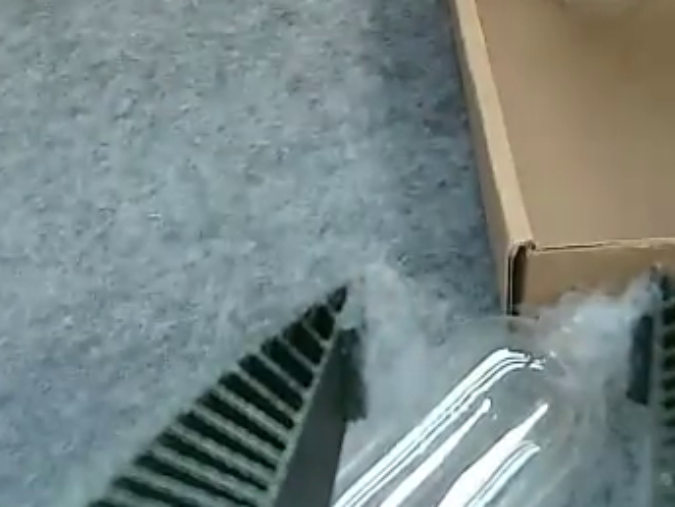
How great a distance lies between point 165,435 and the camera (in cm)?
10.1

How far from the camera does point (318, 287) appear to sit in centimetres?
24.7

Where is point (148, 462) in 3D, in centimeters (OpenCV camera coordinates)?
(-2.0, 2.2, 9.7)

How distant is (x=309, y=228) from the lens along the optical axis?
0.26 metres

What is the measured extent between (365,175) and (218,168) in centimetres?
4.6

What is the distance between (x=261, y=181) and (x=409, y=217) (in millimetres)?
47

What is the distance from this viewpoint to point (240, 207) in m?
0.26

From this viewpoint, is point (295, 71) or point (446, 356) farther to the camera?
point (295, 71)

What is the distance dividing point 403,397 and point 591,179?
85 mm

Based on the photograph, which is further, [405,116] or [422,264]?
[405,116]

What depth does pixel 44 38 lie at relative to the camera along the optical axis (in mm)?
311

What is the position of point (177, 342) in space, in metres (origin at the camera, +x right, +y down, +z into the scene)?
(-0.043, 0.024, 0.244)

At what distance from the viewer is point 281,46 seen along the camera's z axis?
0.974 feet

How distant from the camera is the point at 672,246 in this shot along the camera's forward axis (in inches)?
7.77

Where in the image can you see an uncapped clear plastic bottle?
(456, 470)

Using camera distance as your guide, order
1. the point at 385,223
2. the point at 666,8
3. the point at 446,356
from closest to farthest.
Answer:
the point at 446,356
the point at 385,223
the point at 666,8

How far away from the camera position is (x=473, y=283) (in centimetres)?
24.2

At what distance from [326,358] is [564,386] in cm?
12.6
